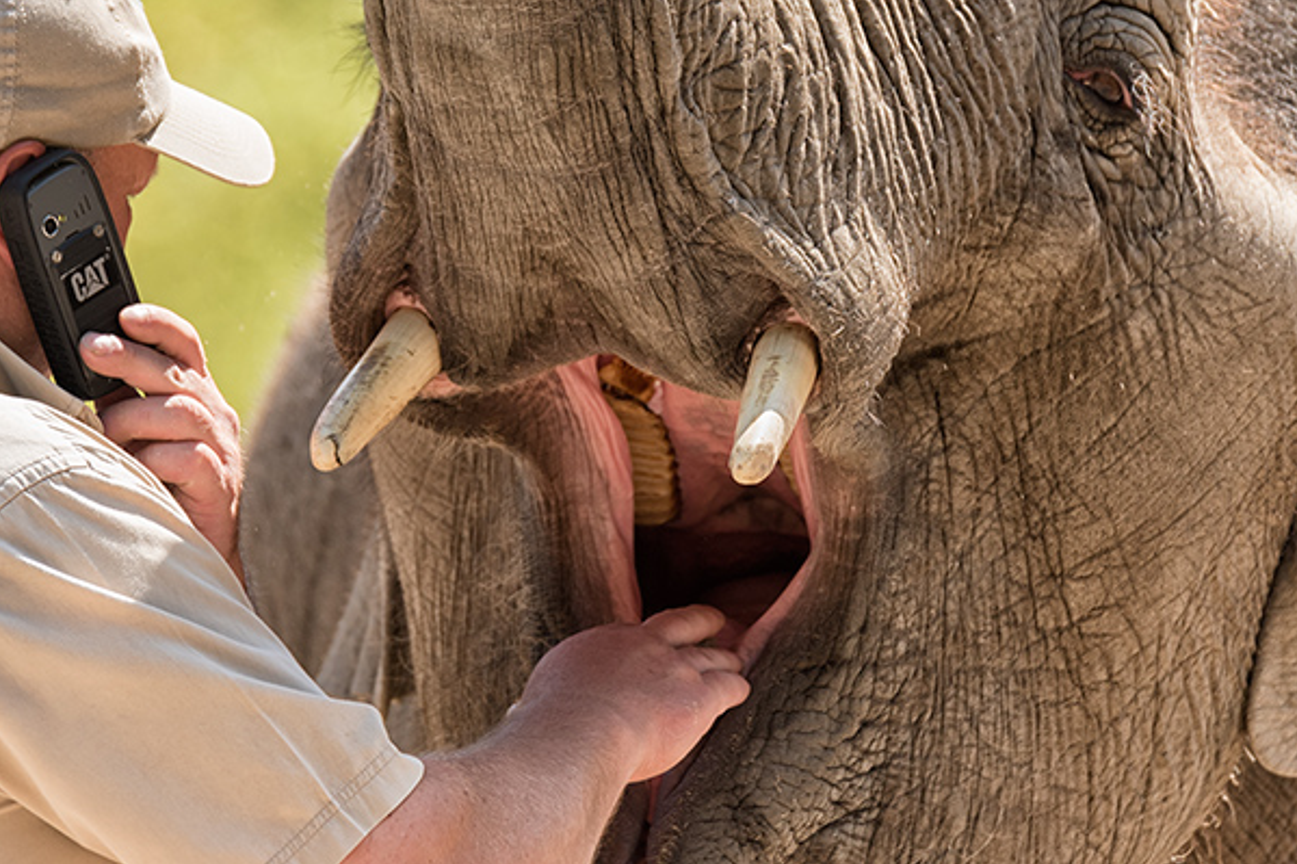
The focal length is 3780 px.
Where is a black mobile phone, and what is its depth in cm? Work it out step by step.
Location: (66, 260)
Endpoints: (46, 154), (94, 397)
Apparent size = √((94 − 46)² + (397 − 154)²) = 248 px
Real size ≈ 12.7 cm
Distance from the camera = focal length × real size ÷ apparent size = 3780 × 12.7 ÷ 248 = 193.6 cm
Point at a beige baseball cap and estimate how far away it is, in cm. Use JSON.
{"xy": [9, 44], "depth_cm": 192.7}
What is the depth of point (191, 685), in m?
1.769
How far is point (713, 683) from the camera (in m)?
1.949
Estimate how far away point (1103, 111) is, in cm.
196.3
